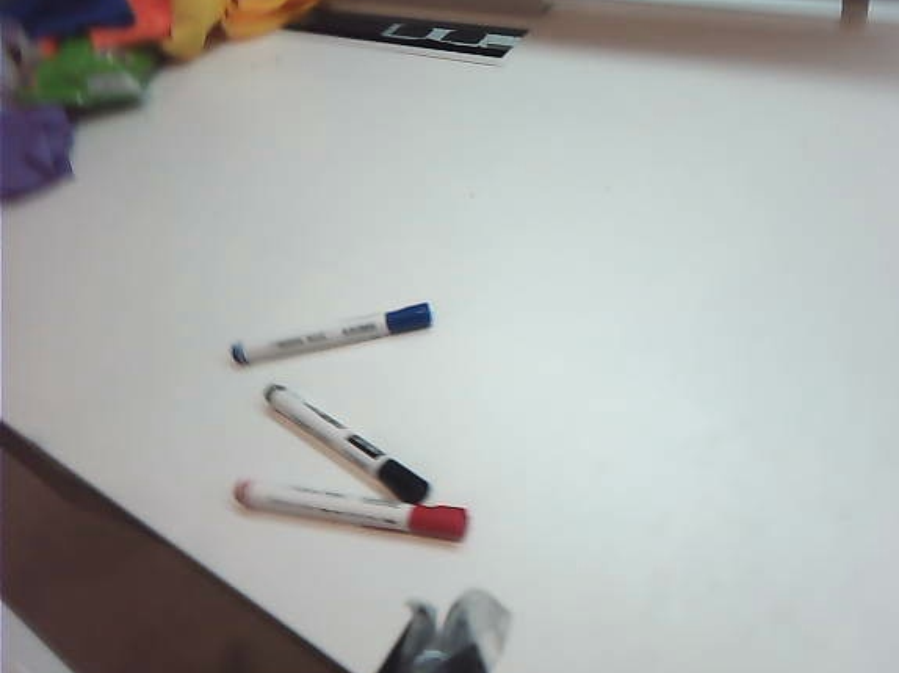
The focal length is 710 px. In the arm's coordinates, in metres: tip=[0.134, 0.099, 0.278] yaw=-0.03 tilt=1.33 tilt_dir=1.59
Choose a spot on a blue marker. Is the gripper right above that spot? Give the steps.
Blue marker: pixel (415, 316)
Spot straight below the gripper: below the picture
Gap right in the picture ≈ -0.115 m
Gap up in the picture ≈ 0.323 m
Picture right, in the arm's axes = (cos(yaw), sin(yaw)) = (cos(-0.03), sin(-0.03)) = (1.000, -0.030)
Picture up, in the arm's axes = (-sin(yaw), cos(yaw)) = (0.030, 1.000)
Move = gap right × picture right + gap up × picture up = -0.115 × (1.000, -0.030) + 0.323 × (0.030, 1.000) = (-0.105, 0.326) m
New position = tip + move = (0.134, 0.099) + (-0.105, 0.326) = (0.029, 0.425) m
Distance to move = √((-0.105)² + 0.326²) = 0.342 m
Lined up (within 0.02 m)? 0.342 ≥ 0.02, so no
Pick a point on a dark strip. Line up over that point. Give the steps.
Dark strip: pixel (151, 629)
Spot straight below the gripper: below the picture
Gap right in the picture ≈ -0.251 m
Gap up in the picture ≈ 0.118 m
Picture right, in the arm's axes = (cos(yaw), sin(yaw)) = (cos(-0.03), sin(-0.03)) = (1.000, -0.030)
Picture up, in the arm's axes = (-sin(yaw), cos(yaw)) = (0.030, 1.000)
Move = gap right × picture right + gap up × picture up = -0.251 × (1.000, -0.030) + 0.118 × (0.030, 1.000) = (-0.247, 0.126) m
New position = tip + move = (0.134, 0.099) + (-0.247, 0.126) = (-0.113, 0.225) m
Distance to move = √((-0.247)² + 0.126²) = 0.277 m
Lined up before the move (within 0.02 m)? 0.277 ≥ 0.02, so no
